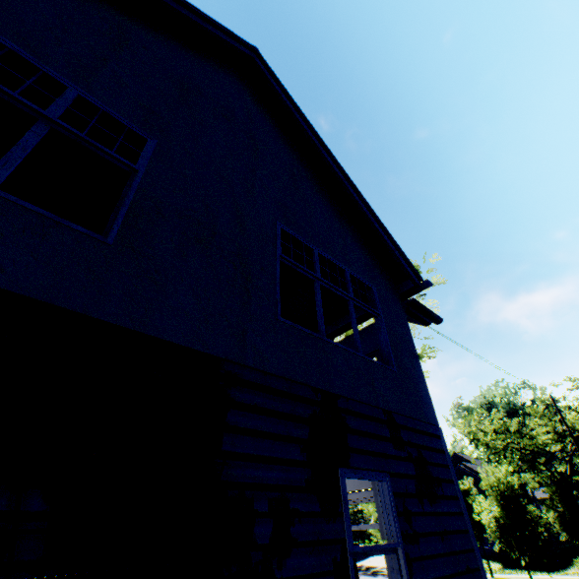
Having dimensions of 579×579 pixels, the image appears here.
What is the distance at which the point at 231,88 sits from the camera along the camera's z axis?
715 centimetres

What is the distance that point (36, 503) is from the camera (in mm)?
1931

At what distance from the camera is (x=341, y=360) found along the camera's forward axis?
4.80 meters

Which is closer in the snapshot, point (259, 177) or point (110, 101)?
point (110, 101)

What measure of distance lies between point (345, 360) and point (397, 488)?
1856 mm

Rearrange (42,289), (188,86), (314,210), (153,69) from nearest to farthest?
1. (42,289)
2. (153,69)
3. (188,86)
4. (314,210)

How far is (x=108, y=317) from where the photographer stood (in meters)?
2.80

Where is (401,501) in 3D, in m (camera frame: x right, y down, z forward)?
(1.51, 2.87, 4.12)

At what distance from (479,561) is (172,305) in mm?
5852

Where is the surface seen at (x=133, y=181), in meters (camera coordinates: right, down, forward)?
(-1.83, -1.26, 3.81)

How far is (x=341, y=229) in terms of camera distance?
7.41 meters

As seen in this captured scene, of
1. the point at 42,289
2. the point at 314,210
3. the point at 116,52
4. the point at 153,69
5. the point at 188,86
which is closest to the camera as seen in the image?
the point at 42,289

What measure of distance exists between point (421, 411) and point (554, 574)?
3337 cm

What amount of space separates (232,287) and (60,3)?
15.1 ft

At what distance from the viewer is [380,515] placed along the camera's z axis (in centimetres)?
2165

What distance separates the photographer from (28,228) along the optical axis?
2.73 m

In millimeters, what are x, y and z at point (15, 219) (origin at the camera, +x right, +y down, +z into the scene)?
(-2271, -579, 2704)

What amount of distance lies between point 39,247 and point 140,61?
409 cm

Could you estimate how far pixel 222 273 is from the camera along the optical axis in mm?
4018

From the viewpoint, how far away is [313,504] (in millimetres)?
3203

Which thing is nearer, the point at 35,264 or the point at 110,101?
the point at 35,264

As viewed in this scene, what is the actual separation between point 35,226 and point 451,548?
6.37 metres

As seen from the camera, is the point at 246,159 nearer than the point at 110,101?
No
